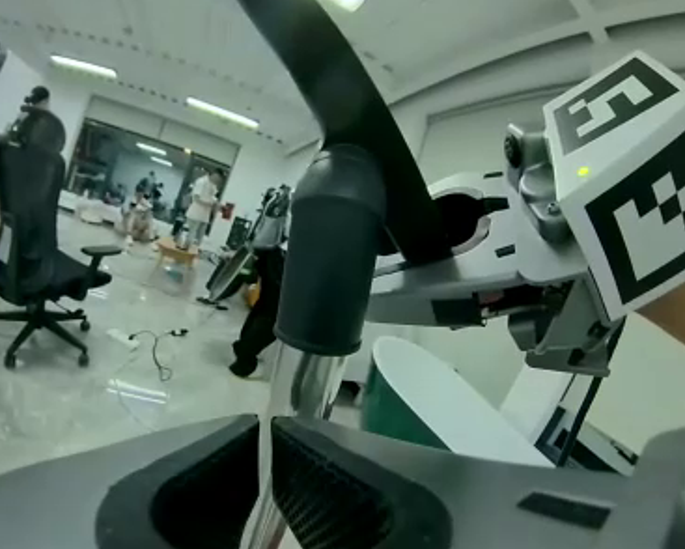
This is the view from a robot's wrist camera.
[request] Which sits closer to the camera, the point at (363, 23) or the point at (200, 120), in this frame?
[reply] the point at (363, 23)
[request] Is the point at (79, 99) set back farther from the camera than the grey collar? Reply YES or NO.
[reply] YES
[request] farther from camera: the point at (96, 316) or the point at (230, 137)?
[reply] the point at (230, 137)
